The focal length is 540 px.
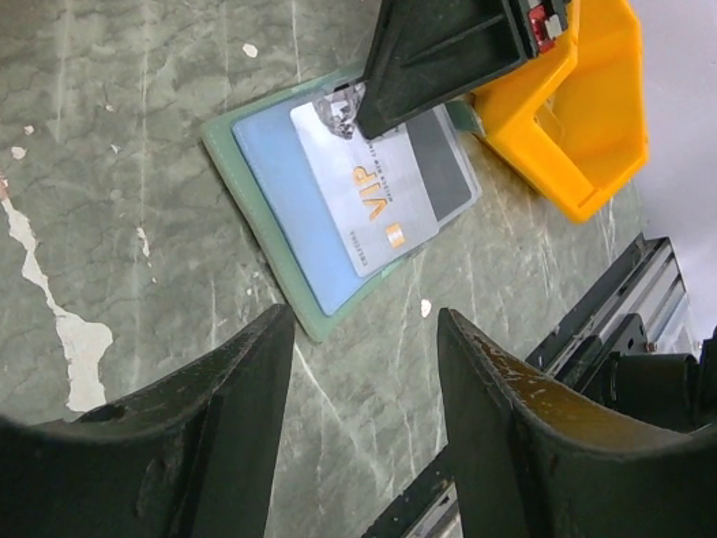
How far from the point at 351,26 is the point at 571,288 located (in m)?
0.273

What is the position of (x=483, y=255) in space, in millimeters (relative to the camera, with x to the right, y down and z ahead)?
(82, -9, 347)

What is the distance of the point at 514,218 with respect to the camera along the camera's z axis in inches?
15.14

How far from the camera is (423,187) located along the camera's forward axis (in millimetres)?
278

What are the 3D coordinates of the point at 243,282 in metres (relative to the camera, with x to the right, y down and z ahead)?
(-0.047, 0.005, 0.221)

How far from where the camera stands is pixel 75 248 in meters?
0.178

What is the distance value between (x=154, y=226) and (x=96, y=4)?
0.085 meters

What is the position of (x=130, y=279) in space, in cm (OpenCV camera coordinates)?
(-8.0, 0.4, 18.9)

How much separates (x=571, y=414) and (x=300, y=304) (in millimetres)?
165

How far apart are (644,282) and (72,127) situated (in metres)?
0.552

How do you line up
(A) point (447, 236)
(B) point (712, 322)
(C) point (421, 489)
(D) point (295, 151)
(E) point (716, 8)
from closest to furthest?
(D) point (295, 151), (C) point (421, 489), (A) point (447, 236), (E) point (716, 8), (B) point (712, 322)

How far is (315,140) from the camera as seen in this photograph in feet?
0.796

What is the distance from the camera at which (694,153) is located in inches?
23.27

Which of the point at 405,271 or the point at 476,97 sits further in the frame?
the point at 476,97

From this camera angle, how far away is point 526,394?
90mm

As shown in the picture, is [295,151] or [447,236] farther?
[447,236]

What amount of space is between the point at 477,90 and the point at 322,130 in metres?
0.171

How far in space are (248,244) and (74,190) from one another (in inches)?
2.71

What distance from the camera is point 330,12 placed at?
28.3 cm

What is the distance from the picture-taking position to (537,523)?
72mm

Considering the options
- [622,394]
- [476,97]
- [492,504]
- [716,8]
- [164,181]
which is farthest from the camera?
[716,8]

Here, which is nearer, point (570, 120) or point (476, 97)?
point (476, 97)

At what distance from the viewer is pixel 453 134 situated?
300 millimetres
